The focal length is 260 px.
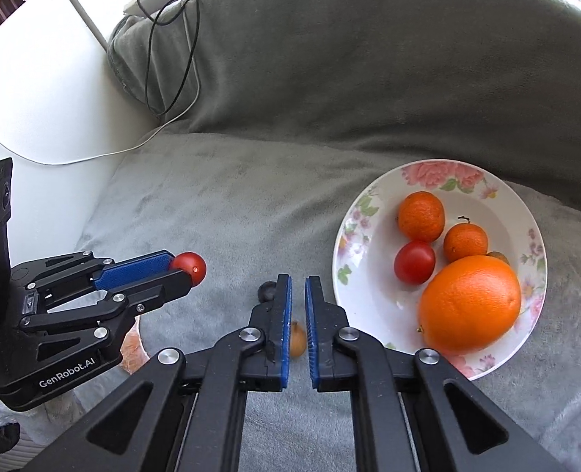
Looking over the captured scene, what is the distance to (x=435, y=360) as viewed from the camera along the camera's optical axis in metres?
0.066

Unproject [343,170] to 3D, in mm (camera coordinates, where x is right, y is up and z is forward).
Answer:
(53, 65, 251)

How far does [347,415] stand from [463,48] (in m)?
0.294

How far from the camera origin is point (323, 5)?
0.146m

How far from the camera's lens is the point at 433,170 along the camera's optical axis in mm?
194

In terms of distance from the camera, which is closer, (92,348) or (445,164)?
(92,348)

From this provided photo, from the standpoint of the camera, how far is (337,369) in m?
0.072

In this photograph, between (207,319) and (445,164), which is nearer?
(445,164)

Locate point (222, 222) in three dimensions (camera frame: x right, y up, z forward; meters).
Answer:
(-0.072, 0.014, 0.271)

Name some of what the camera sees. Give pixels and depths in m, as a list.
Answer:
- small brown fruit [298, 338]: 0.185 m
- floral plate [352, 220]: 0.198 m
- large orange [470, 303]: 0.118 m
- small tomato [414, 262]: 0.171 m

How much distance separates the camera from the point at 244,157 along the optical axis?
0.982 feet

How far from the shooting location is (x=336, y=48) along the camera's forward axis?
0.599ft

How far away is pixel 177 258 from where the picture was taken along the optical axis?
0.160m

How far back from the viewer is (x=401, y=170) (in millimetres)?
200

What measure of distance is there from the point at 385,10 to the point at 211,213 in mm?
261

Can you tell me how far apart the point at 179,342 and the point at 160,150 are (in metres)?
0.298

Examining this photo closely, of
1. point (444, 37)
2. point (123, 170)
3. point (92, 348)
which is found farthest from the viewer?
point (123, 170)

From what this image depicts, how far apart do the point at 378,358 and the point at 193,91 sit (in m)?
0.394
